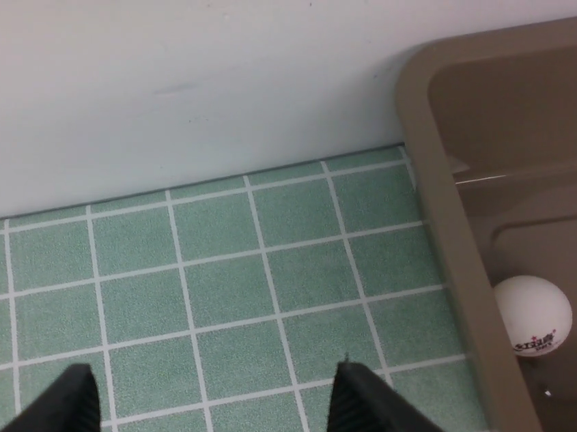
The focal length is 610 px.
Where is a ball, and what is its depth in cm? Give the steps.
Position in the image: (532, 301)
Edges: (524, 276), (549, 351)
Size in pixels = sqrt((549 - 524)**2 + (351 - 276)**2) = 79 px
Real size ~ 4.0 cm
Distance = focal length * real size / size in pixels = 610 * 4.0 / 79 = 30.9 cm
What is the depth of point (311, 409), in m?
0.320
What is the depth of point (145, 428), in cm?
31.9
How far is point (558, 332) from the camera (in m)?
0.308
